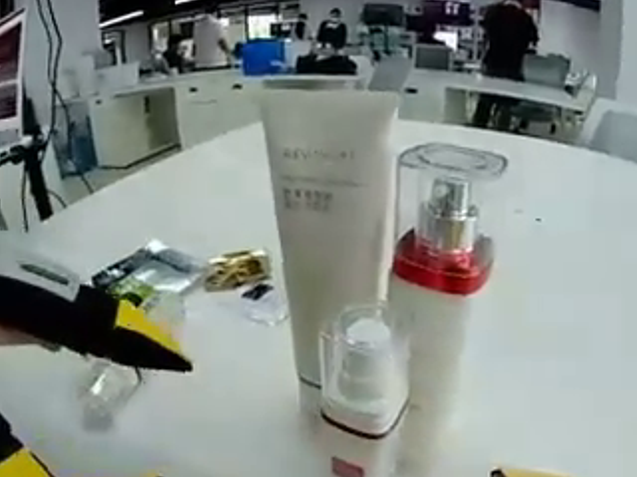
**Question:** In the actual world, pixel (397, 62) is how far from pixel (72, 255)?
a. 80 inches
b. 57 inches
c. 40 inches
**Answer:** a.

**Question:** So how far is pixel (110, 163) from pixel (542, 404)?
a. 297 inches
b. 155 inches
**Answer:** b.

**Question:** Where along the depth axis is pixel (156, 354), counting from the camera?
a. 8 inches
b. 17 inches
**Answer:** a.

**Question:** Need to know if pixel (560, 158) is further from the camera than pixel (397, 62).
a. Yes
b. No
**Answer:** b.

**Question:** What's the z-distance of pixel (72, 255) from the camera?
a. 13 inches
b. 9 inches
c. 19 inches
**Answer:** c.

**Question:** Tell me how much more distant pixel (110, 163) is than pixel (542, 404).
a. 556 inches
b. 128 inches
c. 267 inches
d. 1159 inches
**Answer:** b.

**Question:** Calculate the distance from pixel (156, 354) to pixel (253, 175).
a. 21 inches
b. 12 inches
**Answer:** a.

